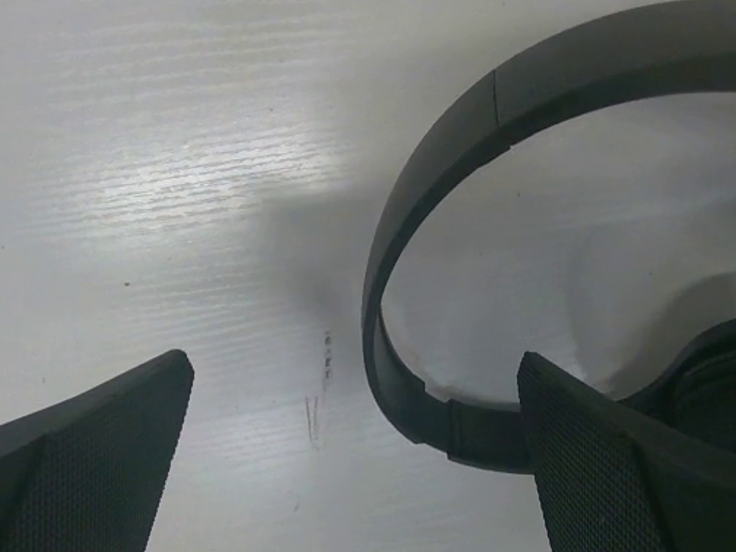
pixel column 12, row 551 distance to camera (centimeters) ... 7.7
pixel column 177, row 294 distance to camera (centimeters) ... 21.5
nearer item, pixel column 732, row 470 vs pixel column 322, row 27 ... pixel column 732, row 470
camera depth of pixel column 3, row 314 (centimeters) ... 21.6
sensor-to-pixel column 524, row 230 distance (centimeters) ... 21.1
3D dist pixel column 514, row 130 to pixel column 177, row 294 (centimeters) ... 14.8
pixel column 514, row 130 distance to camera (centimeters) ... 11.3
